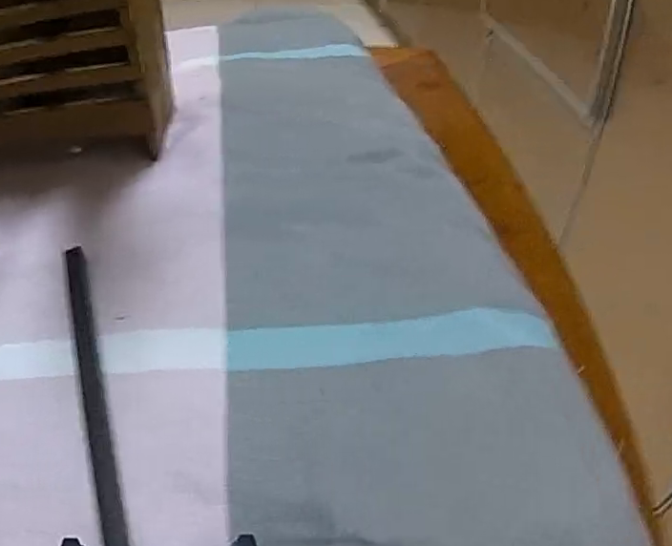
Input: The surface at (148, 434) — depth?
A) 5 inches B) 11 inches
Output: A
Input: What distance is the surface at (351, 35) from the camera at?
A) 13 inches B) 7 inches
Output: A
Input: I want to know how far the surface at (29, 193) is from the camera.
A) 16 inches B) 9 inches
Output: B
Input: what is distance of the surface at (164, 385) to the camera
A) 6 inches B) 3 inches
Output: A
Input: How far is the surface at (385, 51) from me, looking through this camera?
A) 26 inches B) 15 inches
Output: B
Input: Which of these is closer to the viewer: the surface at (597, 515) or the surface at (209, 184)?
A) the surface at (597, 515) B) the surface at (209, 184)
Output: A
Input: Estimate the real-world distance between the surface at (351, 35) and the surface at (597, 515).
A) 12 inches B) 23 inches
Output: A
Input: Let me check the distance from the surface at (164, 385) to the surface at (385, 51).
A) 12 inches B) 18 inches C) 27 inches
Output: A
